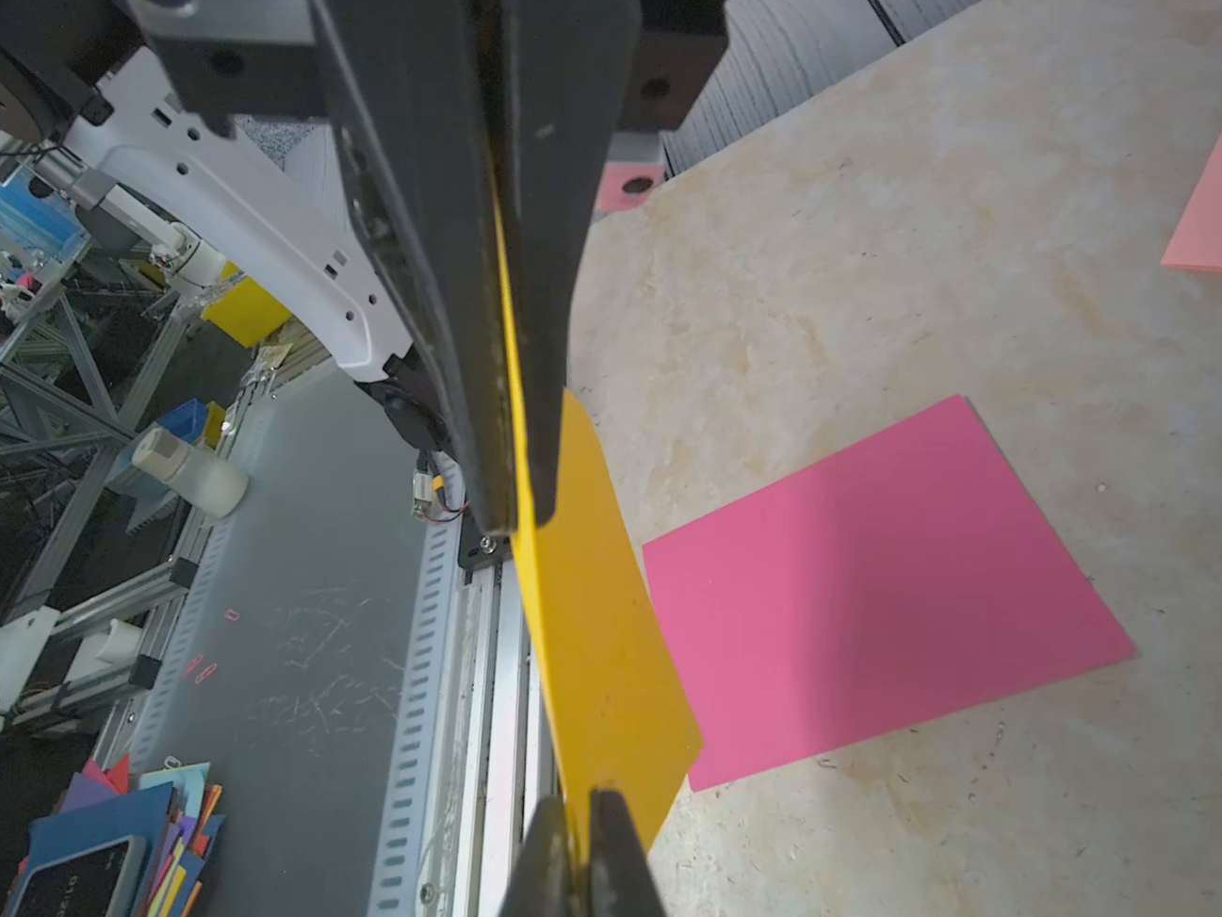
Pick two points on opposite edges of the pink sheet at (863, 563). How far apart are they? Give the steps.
Real span ≈ 14.0 cm
Endpoints: (830, 457), (914, 723)
Span in the image = √((914 − 830)² + (723 − 457)²) = 279 px
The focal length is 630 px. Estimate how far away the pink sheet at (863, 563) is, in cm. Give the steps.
Depth = focal length × real span / span in the image = 630 × 14.0 / 279 = 31.6 cm
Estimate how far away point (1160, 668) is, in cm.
25.7
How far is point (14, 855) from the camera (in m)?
0.632
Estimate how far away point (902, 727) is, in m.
0.296
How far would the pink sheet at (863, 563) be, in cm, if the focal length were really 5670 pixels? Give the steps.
Depth = focal length × real span / span in the image = 5670 × 14.0 / 279 = 284.5 cm
